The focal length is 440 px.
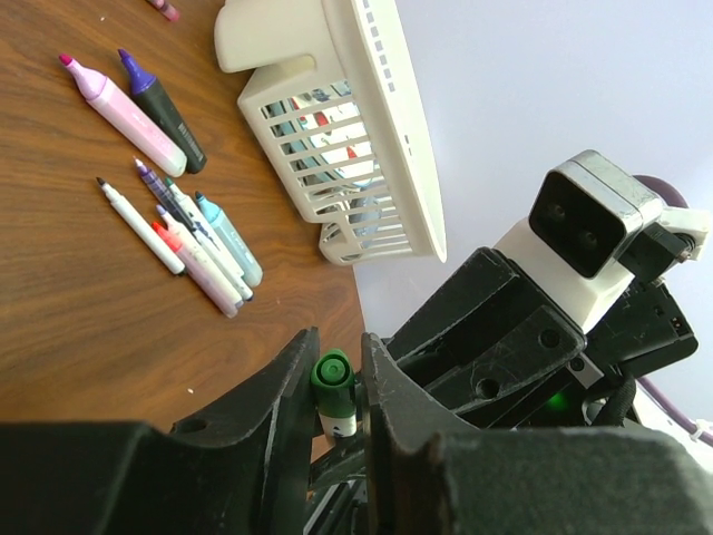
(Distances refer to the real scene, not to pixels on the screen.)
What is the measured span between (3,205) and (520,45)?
2.383 ft

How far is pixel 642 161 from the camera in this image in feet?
2.137

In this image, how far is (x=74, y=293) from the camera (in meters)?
0.243

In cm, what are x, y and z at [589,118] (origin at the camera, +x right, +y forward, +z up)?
(35.2, 67.0, 23.7)

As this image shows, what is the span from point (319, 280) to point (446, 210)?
283 millimetres

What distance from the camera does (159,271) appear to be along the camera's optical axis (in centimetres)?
30.9

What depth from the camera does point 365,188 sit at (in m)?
0.525

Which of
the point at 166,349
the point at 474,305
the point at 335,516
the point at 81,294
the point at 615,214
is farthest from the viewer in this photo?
the point at 335,516

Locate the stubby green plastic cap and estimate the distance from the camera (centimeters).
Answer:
(332, 377), 13.2 centimeters

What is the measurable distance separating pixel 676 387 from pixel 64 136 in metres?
0.822

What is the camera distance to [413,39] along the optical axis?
0.746 m

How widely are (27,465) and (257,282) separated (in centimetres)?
38.7

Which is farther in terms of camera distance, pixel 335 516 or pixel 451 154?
pixel 451 154

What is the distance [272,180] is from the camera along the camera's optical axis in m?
0.507

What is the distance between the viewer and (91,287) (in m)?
0.254

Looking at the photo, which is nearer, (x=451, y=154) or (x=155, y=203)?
(x=155, y=203)

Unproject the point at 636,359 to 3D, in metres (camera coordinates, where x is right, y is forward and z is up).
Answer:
(0.164, 0.258, -0.053)

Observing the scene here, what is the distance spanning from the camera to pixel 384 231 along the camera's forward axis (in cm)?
54.3
